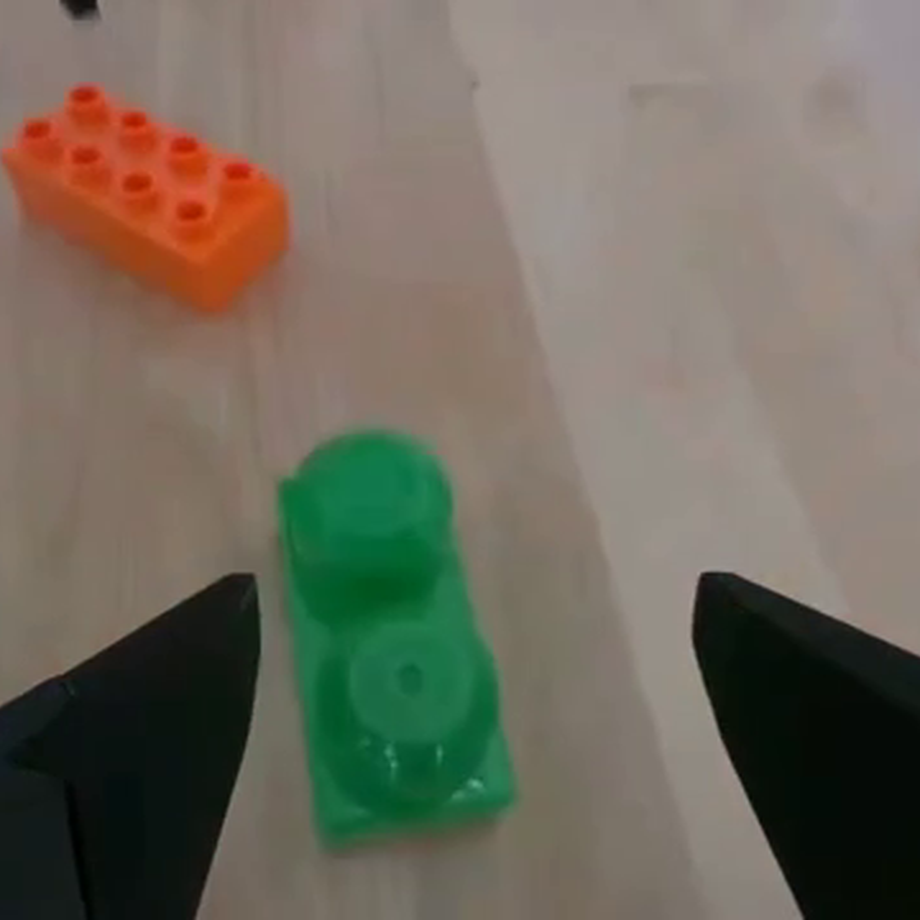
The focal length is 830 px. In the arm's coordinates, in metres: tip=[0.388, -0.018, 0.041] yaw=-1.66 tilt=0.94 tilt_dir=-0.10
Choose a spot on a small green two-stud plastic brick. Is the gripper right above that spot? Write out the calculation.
Small green two-stud plastic brick: at (387, 640)
Spot straight below the gripper: (464, 639)
Offset right in the image ≈ -0.011 m
Offset up in the image ≈ -0.001 m
Image right, in the arm's axes = (cos(yaw), sin(yaw)) = (cos(-1.66), sin(-1.66)) = (-0.089, -0.996)
Image up, in the arm's axes = (-sin(yaw), cos(yaw)) = (0.996, -0.089)
Move = offset right × image right + offset up × image up = -0.011 × (-0.089, -0.996) + (-0.001) × (0.996, -0.089) = (0.000, 0.011) m
Goal = tip + move = (0.388, -0.018) + (0.000, 0.011) = (0.388, -0.007) m
Distance to move = √(0.000² + 0.011²) = 0.011 m
Lined up (within 0.02 m)? 0.011 < 0.02, so yes
